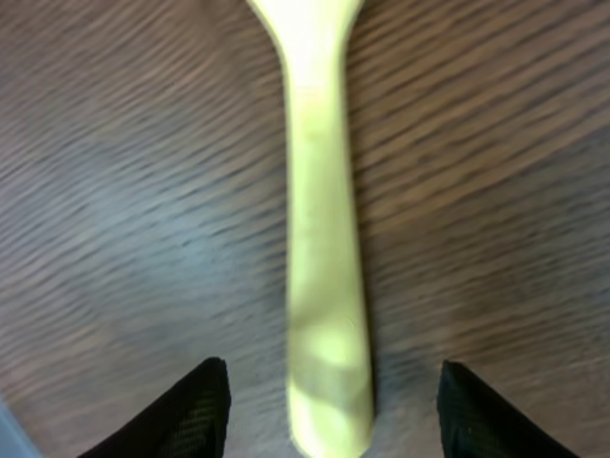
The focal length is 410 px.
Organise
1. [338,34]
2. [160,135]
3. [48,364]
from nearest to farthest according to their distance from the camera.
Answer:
[338,34], [160,135], [48,364]

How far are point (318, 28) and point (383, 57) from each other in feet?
0.049

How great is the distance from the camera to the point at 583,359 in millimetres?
91

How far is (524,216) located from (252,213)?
6.4 cm

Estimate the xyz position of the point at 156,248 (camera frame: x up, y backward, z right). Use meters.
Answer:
(-0.005, -0.116, -0.040)

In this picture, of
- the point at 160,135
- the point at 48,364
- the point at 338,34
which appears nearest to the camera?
the point at 338,34

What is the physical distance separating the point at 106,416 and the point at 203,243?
0.074 meters

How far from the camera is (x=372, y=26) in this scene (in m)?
0.086

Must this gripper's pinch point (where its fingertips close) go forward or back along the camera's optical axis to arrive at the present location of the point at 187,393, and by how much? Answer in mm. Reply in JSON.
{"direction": "back", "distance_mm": 19}

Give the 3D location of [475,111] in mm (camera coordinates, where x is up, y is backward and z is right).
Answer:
(25, -85, 36)

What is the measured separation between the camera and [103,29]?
4.11 inches

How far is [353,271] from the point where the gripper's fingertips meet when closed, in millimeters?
25

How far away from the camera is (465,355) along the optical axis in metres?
0.098

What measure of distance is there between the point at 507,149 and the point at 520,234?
0.063 ft

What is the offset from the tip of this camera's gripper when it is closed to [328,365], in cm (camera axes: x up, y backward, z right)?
(0.1, -0.7, 0.0)

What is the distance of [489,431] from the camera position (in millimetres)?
63

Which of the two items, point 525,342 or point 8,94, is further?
point 8,94

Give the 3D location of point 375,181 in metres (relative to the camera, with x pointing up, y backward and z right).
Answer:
(0.011, -0.094, 0.016)

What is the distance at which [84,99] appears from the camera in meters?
0.111

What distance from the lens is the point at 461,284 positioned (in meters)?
0.094

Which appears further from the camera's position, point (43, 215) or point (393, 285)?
point (43, 215)

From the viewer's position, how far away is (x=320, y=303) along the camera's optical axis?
0.325 feet

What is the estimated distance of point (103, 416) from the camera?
138 mm

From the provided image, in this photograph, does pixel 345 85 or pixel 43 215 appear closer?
pixel 345 85

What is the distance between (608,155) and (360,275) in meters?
0.059

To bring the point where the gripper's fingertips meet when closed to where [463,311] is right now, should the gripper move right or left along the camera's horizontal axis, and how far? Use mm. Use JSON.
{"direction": "right", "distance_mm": 31}

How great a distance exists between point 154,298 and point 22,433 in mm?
83
